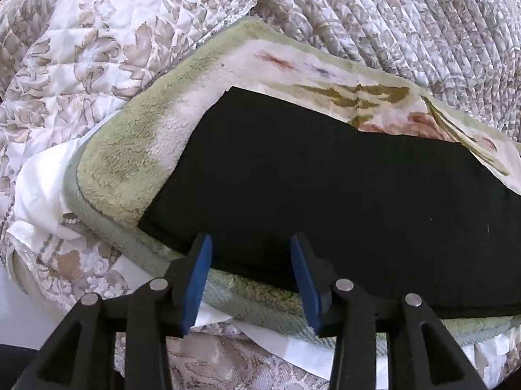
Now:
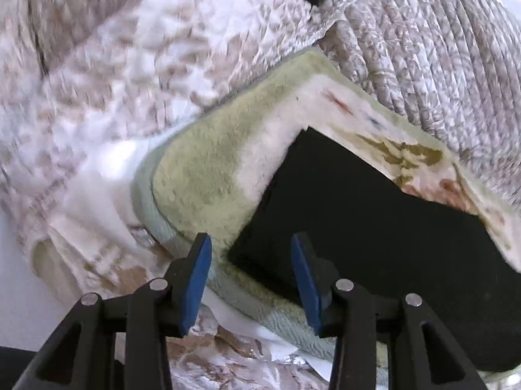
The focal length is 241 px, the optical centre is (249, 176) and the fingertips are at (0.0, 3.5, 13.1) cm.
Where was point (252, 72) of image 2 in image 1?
[175, 54]
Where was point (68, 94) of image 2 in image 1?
[12, 121]
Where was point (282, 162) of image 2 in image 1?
[197, 125]
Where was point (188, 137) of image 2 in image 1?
[108, 126]
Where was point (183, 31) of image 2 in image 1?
[91, 36]
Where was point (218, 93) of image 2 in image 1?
[139, 81]
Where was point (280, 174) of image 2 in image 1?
[196, 136]
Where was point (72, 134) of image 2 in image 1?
[22, 154]
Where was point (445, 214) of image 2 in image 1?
[418, 148]
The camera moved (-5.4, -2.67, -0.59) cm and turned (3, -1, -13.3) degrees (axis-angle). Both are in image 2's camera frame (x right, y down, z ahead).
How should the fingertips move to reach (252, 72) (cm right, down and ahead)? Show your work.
In image 1: (175, 54)
Lens distortion: too large to triangulate
Depth ≈ 26.4 cm
Right of the camera ≈ 0.3 cm
Down from the camera ≈ -12.2 cm
Offset = (right, down, depth) - fingertips = (0.3, -12.2, 26.4) - (0.0, 3.5, 13.1) = (0.3, -15.7, 13.3) cm
Between the fingers? no
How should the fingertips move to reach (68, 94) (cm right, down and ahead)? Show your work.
In image 1: (12, 121)
Lens distortion: too large to triangulate
Depth ≈ 15.9 cm
Right of the camera ≈ -16.1 cm
Down from the camera ≈ -7.3 cm
Offset = (right, down, depth) - fingertips = (-16.1, -7.3, 15.9) - (0.0, 3.5, 13.1) = (-16.1, -10.8, 2.8) cm
Between the fingers? no
